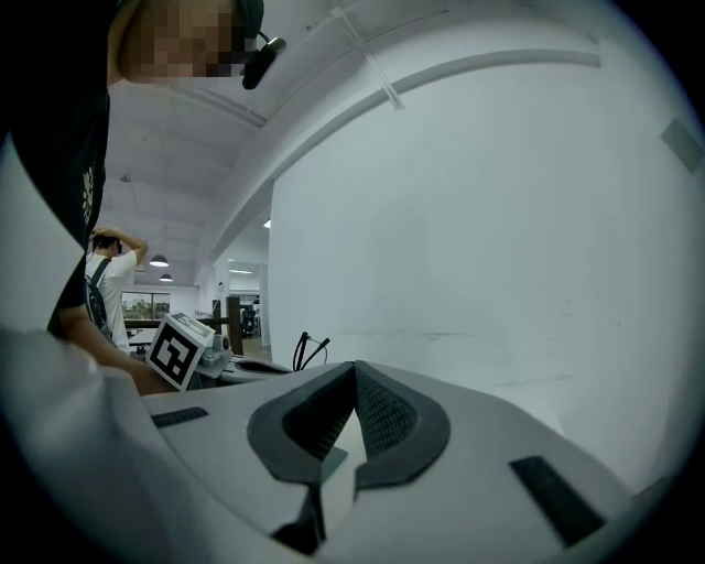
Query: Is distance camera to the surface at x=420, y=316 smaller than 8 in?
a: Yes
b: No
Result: b: No
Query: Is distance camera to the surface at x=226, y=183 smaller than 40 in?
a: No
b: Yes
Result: a: No
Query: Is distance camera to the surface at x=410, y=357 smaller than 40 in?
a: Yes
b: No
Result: a: Yes
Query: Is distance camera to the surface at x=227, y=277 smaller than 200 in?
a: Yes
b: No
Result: a: Yes
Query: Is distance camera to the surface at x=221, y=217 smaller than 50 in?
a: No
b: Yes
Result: a: No
